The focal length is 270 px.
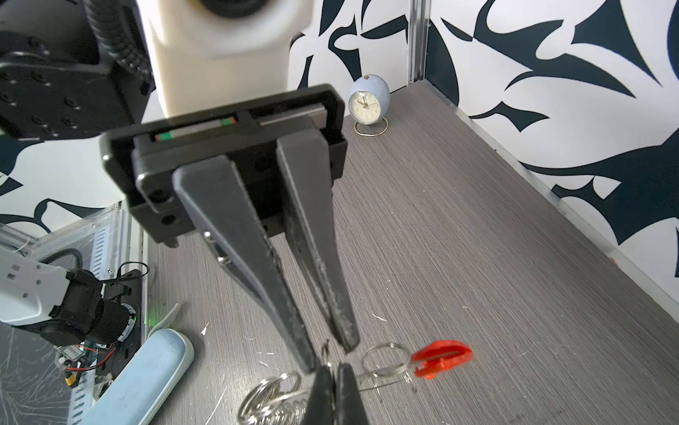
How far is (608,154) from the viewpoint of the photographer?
38.4 centimetres

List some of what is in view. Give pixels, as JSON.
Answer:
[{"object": "red bar", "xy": [441, 357]}]

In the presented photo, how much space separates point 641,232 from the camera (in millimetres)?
378

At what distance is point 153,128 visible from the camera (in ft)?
0.334

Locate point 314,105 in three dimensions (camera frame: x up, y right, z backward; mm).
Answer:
(46, -12, -128)

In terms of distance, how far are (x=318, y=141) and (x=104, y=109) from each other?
5.02 inches

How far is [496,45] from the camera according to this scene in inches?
19.10

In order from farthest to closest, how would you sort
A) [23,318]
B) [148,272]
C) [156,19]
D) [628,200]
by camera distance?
[148,272] → [628,200] → [23,318] → [156,19]

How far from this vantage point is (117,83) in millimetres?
144

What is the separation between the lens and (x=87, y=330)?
0.388 meters

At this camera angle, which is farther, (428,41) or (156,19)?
(428,41)

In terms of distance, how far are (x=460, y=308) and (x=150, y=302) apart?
0.535 m

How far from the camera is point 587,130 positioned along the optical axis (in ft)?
1.305

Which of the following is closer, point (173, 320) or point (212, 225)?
point (212, 225)

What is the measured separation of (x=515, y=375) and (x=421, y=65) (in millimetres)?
643

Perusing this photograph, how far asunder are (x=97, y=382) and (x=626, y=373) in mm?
745

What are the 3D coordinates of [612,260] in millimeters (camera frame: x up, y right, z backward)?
(-66, 397, -396)

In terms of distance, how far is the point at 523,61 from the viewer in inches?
17.76
